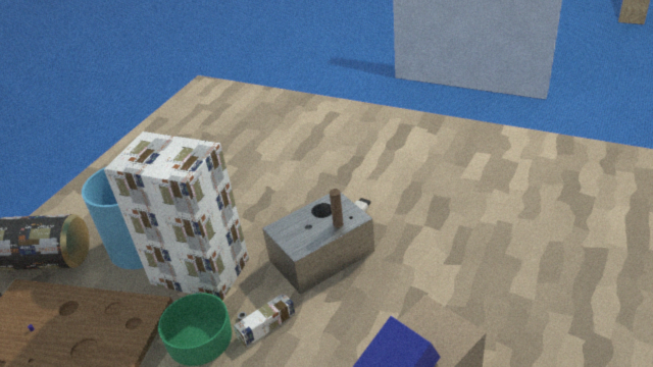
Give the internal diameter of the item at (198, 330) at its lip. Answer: ~0.07m
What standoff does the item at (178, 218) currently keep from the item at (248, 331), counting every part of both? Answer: ~0.05m
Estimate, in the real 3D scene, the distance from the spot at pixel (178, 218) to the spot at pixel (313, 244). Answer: ~0.15m
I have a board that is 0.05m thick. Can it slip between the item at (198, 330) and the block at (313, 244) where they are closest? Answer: yes
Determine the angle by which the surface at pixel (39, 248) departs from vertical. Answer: ~31 deg
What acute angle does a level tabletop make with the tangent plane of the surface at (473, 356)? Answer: ~90 deg
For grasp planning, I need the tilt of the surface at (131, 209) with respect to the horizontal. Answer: ~90 deg
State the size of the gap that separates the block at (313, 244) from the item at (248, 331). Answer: ~0.02m
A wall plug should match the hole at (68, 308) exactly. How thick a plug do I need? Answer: ~0.02m
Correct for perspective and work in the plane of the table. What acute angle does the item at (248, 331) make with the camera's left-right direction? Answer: ~39 deg
